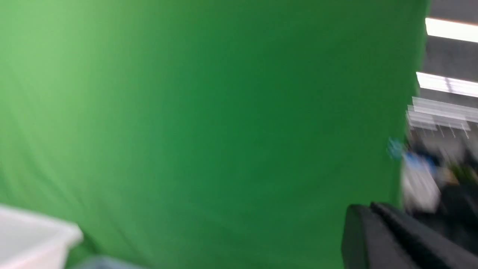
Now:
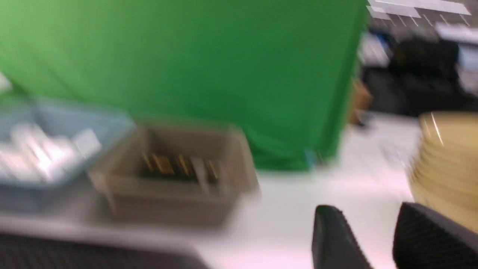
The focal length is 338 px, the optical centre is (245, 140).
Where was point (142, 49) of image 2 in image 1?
[207, 214]
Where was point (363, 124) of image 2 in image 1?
out of view
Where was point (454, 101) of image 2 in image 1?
out of view
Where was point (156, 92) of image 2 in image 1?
[214, 251]
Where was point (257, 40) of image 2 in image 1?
[309, 215]
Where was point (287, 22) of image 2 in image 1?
[338, 203]
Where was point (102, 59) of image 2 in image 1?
[173, 219]
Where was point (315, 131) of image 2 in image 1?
out of view
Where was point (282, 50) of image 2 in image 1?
[333, 226]
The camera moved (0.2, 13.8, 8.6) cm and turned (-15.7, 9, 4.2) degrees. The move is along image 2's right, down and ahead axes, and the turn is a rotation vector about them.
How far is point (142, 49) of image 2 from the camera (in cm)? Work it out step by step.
In image 1: (207, 214)
Lens distortion: small
Without the rotation = (207, 214) rotated by (15.7, -9, -4.2) degrees = (155, 125)
Parallax in y = 125 − 49 = 76 px
Pixels from centre = 125 − 140 = -15 px
Depth = (focal length × move down − pixels from centre × move ahead) ÷ parallax = (338 × 13.8 − (-15) × 8.6) ÷ 76 = (4664.4 − (-129)) ÷ 76 = 4793.4 ÷ 76 = 63.1 cm
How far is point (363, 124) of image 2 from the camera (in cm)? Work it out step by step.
In image 1: out of view, so can't triangulate
Estimated depth ≈ 117.3 cm
